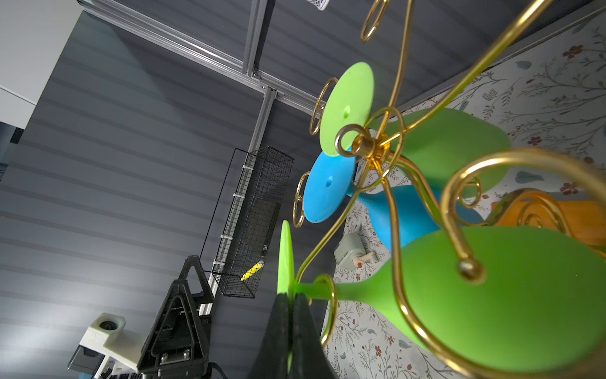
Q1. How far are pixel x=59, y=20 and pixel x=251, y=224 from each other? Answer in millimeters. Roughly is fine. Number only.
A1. 715

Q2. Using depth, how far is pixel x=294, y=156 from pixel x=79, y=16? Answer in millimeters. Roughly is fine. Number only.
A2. 721

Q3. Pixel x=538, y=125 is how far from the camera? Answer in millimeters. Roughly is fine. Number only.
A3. 319

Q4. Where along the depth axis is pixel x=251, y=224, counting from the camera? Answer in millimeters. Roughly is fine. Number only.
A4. 666

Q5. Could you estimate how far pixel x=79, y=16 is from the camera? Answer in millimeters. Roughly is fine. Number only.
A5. 598

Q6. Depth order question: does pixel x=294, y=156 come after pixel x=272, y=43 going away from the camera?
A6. Yes

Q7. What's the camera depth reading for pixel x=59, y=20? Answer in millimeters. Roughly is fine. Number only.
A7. 552

